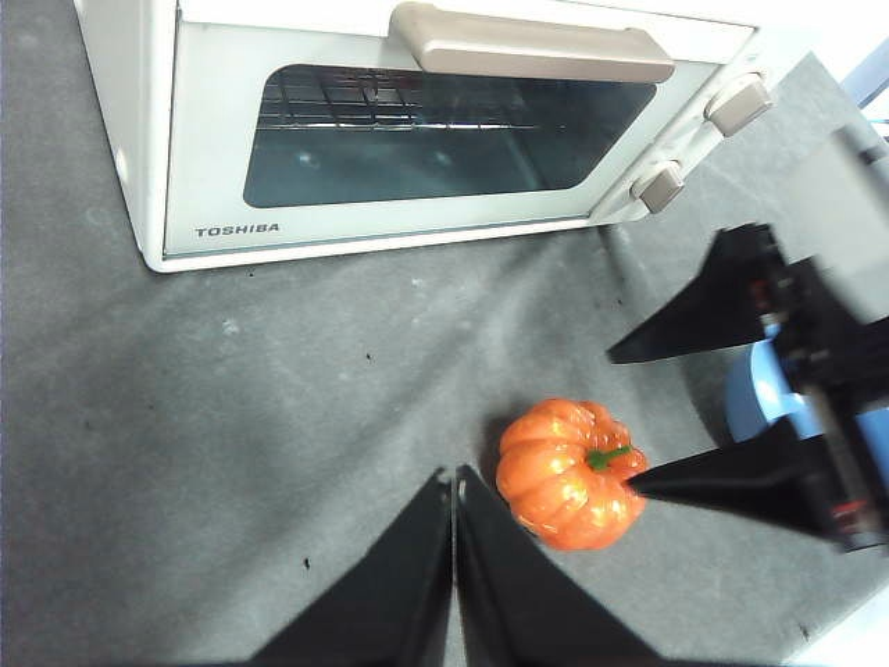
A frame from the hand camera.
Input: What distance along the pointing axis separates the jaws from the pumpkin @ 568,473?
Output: About 180 mm, forward only.
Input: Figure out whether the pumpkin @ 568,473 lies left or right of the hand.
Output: Should be right.
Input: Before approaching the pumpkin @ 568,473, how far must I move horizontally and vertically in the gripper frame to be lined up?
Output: Shift 59 mm right and 114 mm down.
